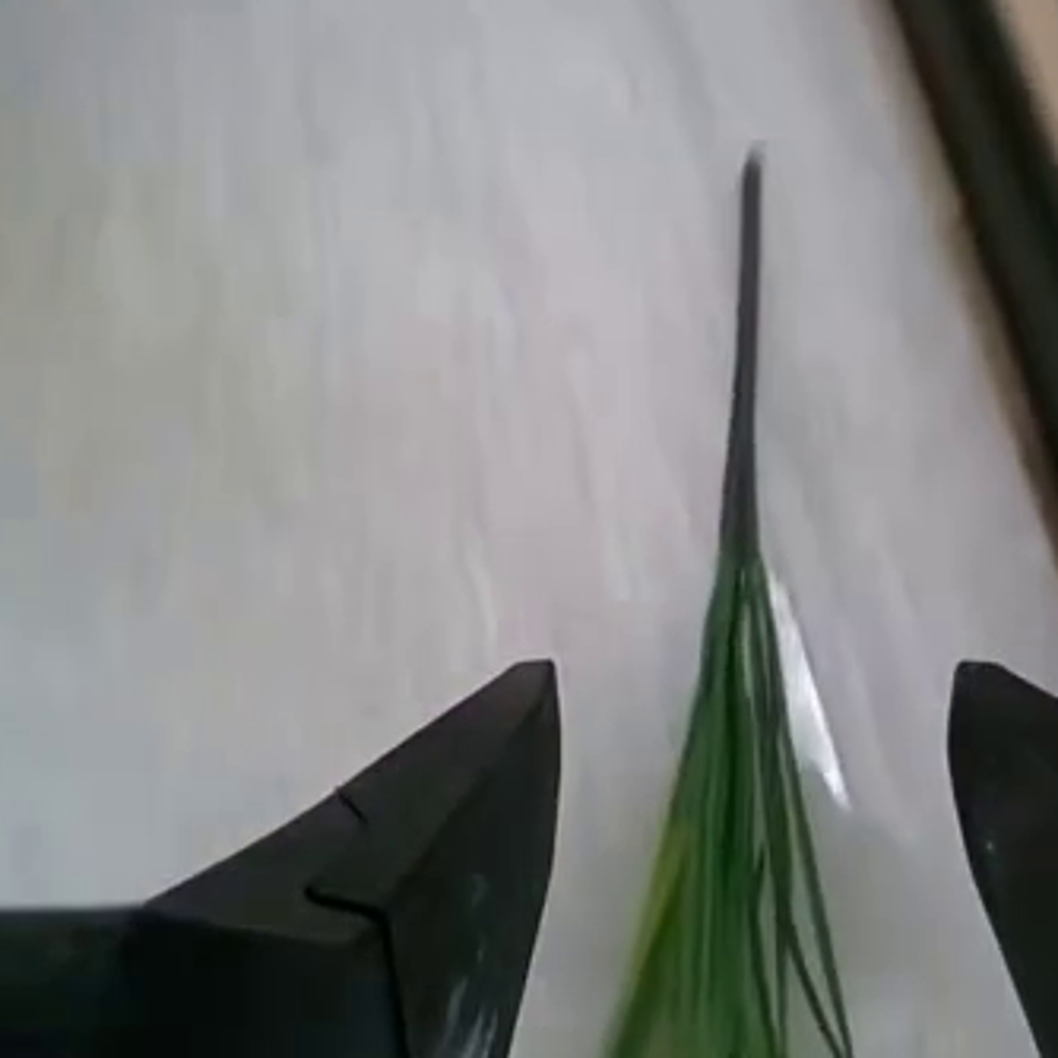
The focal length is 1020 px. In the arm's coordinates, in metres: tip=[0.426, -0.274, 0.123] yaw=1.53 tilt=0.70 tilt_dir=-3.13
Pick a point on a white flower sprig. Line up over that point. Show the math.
White flower sprig: pixel (726, 803)
Going straight down, the gripper lands at: (733, 798)
Gap right in the image ≈ -0.001 m
Gap up in the image ≈ -0.001 m
Image right, in the arm's axes = (cos(yaw), sin(yaw)) = (cos(1.53), sin(1.53)) = (0.041, 0.999)
Image up, in the arm's axes = (-sin(yaw), cos(yaw)) = (-0.999, 0.041)
Move = gap right × image right + gap up × image up = -0.001 × (0.041, 0.999) + (-0.001) × (-0.999, 0.041) = (0.001, -0.001) m
Target = tip + move = (0.426, -0.274) + (0.001, -0.001) = (0.427, -0.275) m
Distance to move = √(0.001² + (-0.001)²) = 0.001 m
Lined up already (within 0.02 m)? 0.001 < 0.02, so yes
